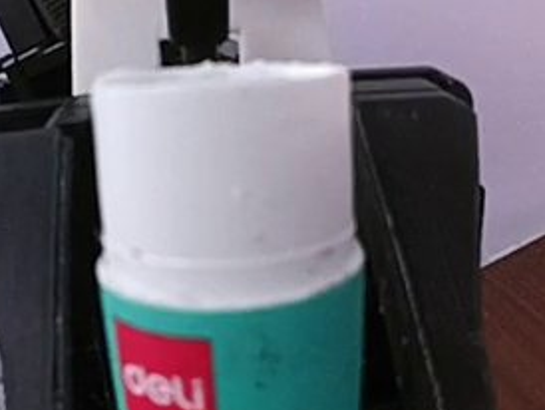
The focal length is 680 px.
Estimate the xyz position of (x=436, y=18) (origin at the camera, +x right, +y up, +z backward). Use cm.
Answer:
(16.2, 18.4, -63.9)

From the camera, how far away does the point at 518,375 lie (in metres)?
0.537

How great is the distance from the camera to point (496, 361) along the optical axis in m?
0.559

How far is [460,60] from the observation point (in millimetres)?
661

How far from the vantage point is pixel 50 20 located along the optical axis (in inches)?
7.41

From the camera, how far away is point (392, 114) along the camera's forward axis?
0.095 m

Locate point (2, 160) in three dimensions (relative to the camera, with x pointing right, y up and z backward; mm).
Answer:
(-38, 7, -89)

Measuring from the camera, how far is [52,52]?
197 mm

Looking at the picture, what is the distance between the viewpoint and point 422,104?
9.8 centimetres

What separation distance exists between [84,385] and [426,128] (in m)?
0.058

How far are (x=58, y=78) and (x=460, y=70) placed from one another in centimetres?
53.7

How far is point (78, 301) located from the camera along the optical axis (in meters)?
0.076

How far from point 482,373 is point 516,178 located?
710 mm

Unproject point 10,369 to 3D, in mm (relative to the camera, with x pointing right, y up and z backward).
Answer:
(-28, -17, -67)

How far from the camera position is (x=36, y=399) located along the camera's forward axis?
0.065 metres

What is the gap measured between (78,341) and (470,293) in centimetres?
4.5
